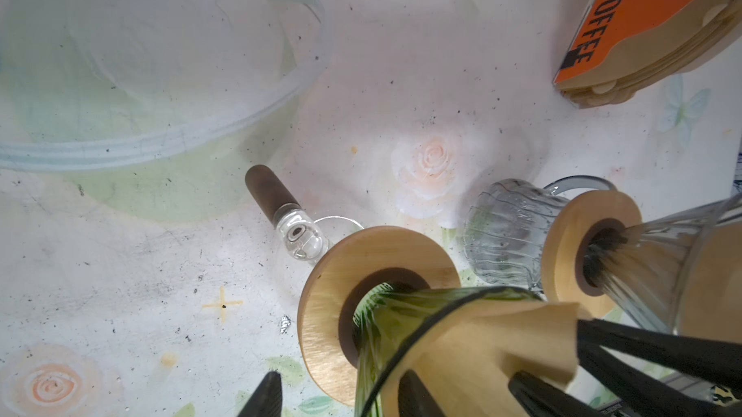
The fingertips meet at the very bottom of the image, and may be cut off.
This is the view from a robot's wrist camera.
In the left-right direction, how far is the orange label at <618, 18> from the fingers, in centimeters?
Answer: 28.0 to the right
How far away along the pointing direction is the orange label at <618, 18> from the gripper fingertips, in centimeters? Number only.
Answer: 26.8
